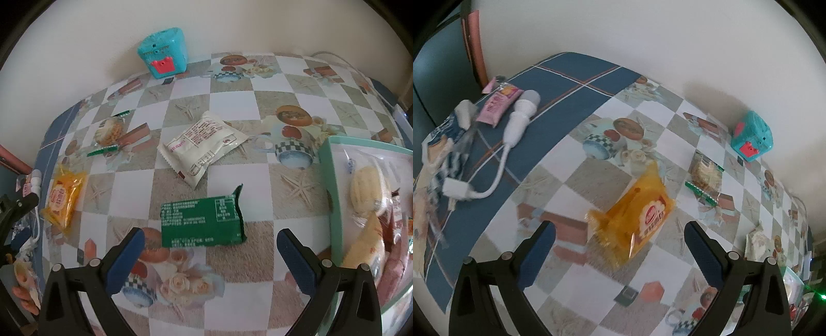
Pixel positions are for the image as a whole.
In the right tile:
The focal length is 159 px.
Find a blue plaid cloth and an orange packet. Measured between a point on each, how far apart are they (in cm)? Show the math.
Blue plaid cloth: at (573, 78), depth ≈ 29.5 cm
Orange packet: at (635, 215), depth ≈ 13.9 cm
Offset in the image plane ≈ 28.3 cm
Depth offset = 29.5 − 13.9 = 15.6 cm
Straight-line distance = √(offset in the image plane² + depth offset²) = √(28.3² + 15.6²) = 32.3 cm
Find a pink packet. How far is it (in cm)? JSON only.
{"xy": [497, 104], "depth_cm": 19.5}
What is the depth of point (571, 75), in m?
0.30
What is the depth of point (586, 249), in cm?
16.1
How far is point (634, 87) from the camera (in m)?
0.30
